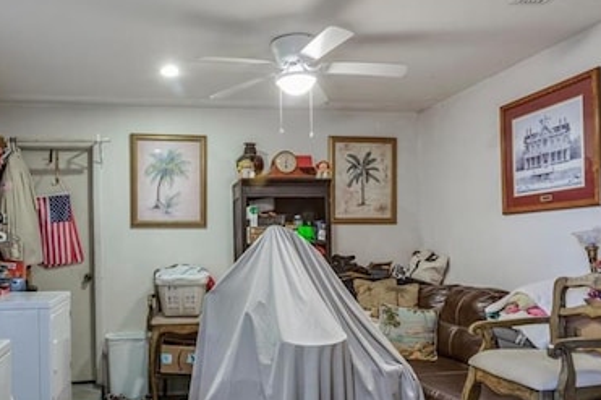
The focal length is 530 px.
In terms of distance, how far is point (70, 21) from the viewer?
274 cm

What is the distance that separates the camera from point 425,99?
187 inches

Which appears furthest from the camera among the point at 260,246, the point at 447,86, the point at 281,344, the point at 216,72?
the point at 447,86

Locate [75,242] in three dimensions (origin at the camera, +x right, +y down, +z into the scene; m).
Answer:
(-1.92, 0.36, 4.31)

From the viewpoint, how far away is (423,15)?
2.93 m

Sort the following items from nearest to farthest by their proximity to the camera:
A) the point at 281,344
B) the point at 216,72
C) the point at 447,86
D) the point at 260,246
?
the point at 281,344 → the point at 260,246 → the point at 216,72 → the point at 447,86

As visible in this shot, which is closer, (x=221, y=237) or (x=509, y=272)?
(x=509, y=272)

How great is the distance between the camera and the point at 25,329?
2846 millimetres

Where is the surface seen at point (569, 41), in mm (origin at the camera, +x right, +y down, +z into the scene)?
(1578, -938, 3377)

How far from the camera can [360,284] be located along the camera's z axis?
4405 millimetres

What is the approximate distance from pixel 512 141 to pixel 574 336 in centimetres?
154

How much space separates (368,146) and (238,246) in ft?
5.17

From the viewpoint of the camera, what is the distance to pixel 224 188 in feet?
15.3

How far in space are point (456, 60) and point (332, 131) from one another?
1491mm

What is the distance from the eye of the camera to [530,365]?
2.39 m

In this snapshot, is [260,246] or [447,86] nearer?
[260,246]

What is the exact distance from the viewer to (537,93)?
362cm

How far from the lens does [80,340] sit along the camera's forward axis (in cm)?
435

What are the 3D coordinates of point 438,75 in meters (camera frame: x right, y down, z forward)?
(0.99, -0.91, 4.04)

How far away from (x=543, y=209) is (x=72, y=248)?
11.7ft

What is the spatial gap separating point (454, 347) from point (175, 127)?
2.84 metres

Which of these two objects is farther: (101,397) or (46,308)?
(101,397)

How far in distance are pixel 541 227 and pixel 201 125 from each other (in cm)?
277
